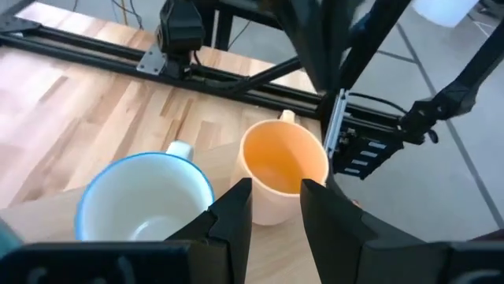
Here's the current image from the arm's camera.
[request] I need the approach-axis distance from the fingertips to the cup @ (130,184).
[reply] ~0.049 metres.
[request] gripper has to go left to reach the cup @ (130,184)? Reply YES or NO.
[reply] YES.
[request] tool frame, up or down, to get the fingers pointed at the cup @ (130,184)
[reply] Down.
